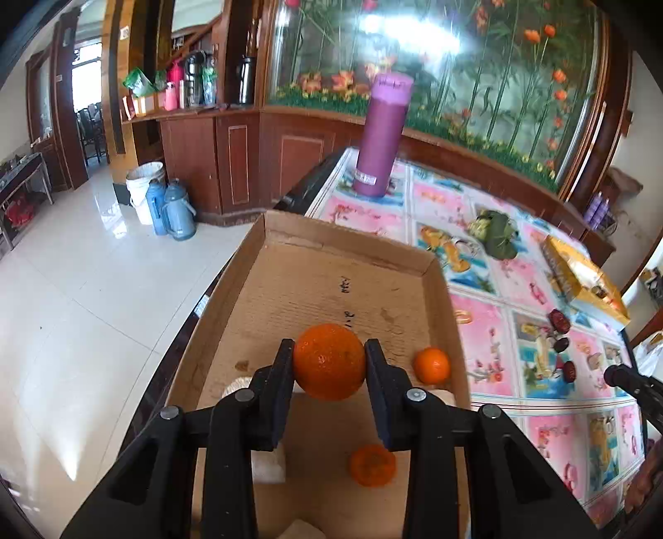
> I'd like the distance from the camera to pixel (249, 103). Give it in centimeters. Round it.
112 cm
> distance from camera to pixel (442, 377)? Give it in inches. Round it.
7 in
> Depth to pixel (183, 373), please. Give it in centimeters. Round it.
14 cm
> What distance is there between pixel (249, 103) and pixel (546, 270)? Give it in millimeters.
1503 mm
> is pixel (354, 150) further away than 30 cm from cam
Yes
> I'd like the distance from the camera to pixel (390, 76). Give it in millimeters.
283 mm
